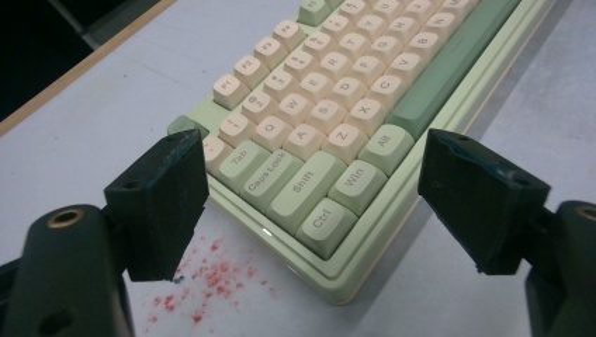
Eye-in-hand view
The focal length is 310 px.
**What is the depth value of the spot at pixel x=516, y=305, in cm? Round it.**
11

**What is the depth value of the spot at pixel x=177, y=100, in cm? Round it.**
26

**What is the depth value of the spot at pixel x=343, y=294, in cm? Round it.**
12

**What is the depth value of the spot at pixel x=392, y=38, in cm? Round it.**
18

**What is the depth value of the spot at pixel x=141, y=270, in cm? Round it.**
8

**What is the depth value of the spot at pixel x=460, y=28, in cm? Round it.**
17

